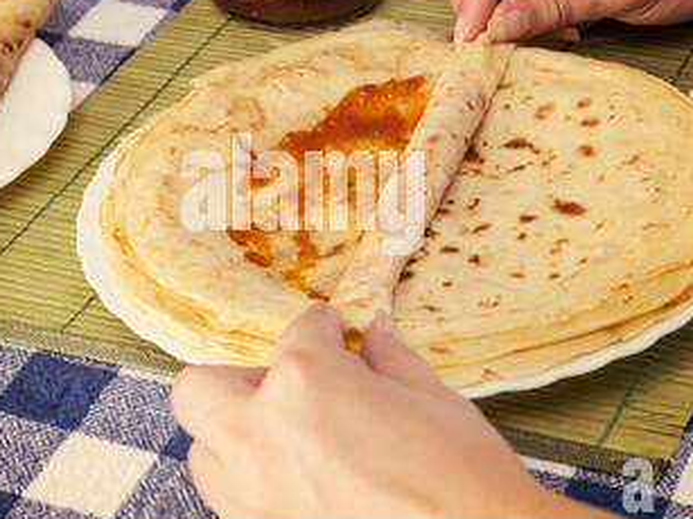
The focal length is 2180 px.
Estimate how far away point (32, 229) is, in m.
0.837
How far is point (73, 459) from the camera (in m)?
0.729
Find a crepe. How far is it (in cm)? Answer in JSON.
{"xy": [497, 229], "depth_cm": 77.2}
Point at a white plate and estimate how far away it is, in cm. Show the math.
Pixel: (195, 355)
Opposite edges: (82, 265), (678, 328)
Size in pixels = sqrt((678 - 82)^2 + (328 - 265)^2) = 599 px
Physical size ≈ 21.3 cm
Distance from the camera = focal length * physical size / size in pixels = 2180 * 21.3 / 599 = 77.5 cm
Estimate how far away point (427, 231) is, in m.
0.775
